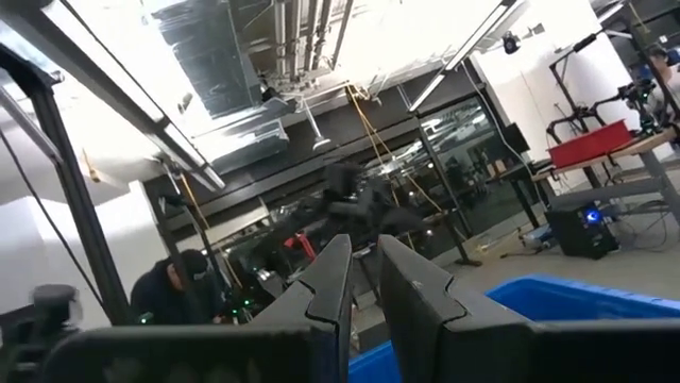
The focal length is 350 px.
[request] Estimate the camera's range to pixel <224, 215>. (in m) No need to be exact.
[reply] roughly 5.5 metres
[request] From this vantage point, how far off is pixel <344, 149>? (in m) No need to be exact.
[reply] roughly 5.5 metres
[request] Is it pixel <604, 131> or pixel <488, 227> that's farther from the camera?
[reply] pixel <488, 227>
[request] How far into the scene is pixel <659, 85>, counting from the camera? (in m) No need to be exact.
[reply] roughly 3.1 metres
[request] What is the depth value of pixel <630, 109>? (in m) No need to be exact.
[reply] roughly 3.2 metres
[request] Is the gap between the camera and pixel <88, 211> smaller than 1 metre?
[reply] yes
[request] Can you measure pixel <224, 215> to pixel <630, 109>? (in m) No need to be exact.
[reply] roughly 5.2 metres
